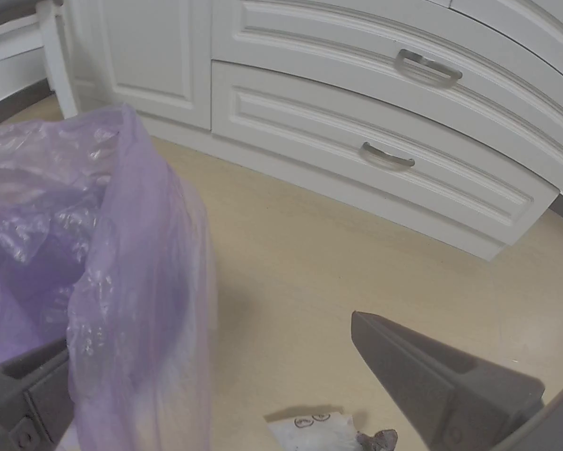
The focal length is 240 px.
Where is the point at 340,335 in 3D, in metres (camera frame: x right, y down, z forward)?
(0.100, 0.180, 0.394)

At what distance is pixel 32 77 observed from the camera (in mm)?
613

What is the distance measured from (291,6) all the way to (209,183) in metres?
0.409

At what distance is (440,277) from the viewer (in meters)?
0.511

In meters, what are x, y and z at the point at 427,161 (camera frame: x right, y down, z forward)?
(0.291, -0.117, 0.446)

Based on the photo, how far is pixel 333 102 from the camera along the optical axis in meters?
0.428

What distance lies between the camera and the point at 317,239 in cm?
51.6

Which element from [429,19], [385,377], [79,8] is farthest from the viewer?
[79,8]

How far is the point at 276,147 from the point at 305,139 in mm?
71

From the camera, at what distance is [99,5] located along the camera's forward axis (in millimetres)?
354

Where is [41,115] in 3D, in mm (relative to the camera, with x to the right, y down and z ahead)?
(-958, -430, 626)

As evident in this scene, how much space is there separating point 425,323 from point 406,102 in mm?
398

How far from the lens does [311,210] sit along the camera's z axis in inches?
22.32

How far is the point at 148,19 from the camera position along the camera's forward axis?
1.227 ft

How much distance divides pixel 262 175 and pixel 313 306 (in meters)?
0.342

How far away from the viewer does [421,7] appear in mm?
266

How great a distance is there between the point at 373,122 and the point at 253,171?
31.3cm

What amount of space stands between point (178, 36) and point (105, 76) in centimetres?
32.5

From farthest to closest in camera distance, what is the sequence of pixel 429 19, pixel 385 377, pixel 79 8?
pixel 79 8, pixel 429 19, pixel 385 377

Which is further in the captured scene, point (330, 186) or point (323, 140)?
point (330, 186)

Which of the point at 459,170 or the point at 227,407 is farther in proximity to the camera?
the point at 459,170

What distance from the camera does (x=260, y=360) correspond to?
0.344 metres

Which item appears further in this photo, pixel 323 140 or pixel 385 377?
pixel 323 140
